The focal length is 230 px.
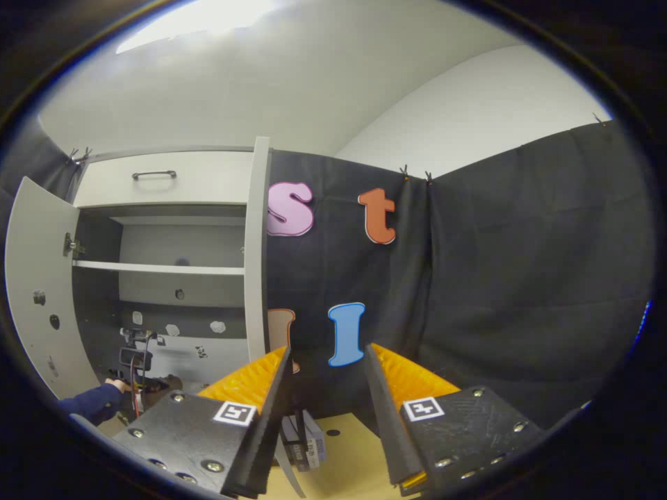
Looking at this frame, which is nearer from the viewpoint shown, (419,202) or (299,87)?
(419,202)

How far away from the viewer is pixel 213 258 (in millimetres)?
627

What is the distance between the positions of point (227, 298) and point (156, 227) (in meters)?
0.368

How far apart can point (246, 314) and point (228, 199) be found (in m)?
0.336

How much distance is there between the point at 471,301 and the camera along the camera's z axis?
0.743m

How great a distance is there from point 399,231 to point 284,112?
1752 millimetres

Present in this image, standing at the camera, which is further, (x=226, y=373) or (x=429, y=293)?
(x=429, y=293)

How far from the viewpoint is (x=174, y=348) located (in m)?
0.522

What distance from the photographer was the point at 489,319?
25.77 inches

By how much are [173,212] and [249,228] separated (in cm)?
38.0

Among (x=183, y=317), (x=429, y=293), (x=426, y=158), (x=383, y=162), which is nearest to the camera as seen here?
(x=183, y=317)

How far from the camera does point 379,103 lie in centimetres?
165.8

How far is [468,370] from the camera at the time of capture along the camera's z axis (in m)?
0.648

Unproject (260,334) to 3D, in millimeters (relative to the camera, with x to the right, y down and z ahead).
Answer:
(-65, 85, 177)

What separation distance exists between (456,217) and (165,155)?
1.084 metres

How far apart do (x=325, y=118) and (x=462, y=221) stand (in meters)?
1.803

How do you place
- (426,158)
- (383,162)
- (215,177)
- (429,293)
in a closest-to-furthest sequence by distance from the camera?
1. (215,177)
2. (429,293)
3. (426,158)
4. (383,162)

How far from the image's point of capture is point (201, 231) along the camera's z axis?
0.624 metres

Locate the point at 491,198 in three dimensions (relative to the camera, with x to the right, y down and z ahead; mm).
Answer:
(663, -245, 742)

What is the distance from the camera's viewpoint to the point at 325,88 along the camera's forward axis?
1431 millimetres

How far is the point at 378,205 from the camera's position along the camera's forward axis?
0.929 metres

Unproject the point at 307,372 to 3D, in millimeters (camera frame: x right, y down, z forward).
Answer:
(-94, 523, 718)

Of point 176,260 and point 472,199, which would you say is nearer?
point 176,260
